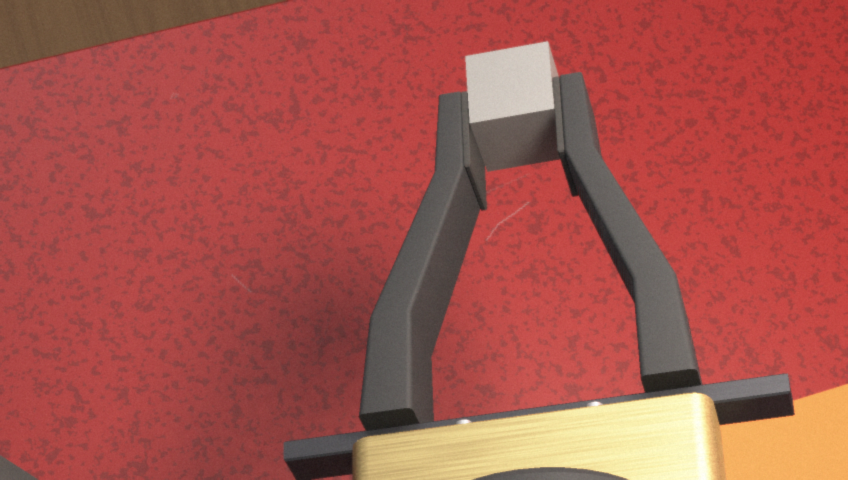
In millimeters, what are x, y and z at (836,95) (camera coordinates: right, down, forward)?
(152, -53, 854)

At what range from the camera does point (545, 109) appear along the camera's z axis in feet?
2.11

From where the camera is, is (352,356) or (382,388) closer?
(382,388)

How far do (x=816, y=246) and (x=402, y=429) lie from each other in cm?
26.6

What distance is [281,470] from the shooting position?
767mm

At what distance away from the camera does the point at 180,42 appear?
848 millimetres

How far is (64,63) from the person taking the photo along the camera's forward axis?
841mm

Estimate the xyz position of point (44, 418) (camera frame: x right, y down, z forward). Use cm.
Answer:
(-12.6, 5.9, 77.1)

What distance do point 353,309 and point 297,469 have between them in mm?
192

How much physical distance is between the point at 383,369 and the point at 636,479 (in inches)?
2.99

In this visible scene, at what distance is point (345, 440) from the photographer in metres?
0.60

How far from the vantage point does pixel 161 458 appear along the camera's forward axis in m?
0.77

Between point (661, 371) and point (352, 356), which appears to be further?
point (352, 356)

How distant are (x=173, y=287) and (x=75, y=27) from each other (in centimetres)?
107.2

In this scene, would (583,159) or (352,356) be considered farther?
(352,356)

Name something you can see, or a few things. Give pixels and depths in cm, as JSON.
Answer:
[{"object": "block", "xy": [513, 105], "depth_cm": 64.6}]

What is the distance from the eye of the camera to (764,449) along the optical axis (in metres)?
0.78

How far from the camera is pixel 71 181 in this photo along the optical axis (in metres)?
0.82
